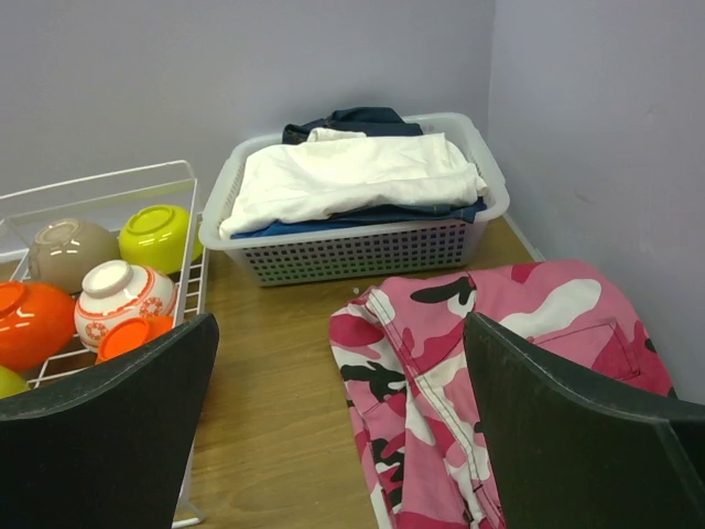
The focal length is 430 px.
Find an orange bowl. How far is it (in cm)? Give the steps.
Location: (38, 325)
Edge pixels: (37, 282), (37, 365)
Apparent size = 365 - 282 = 83 px
Real size: about 8.9 cm
Distance from the camera = focal length * real size / apparent size = 430 * 8.9 / 83 = 46.1 cm
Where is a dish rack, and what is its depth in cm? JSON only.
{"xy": [82, 197], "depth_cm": 58.8}
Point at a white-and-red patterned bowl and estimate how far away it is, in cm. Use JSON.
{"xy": [121, 291], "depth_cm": 44.3}
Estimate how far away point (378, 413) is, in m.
0.392
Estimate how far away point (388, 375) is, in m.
0.428
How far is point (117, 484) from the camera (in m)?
0.088
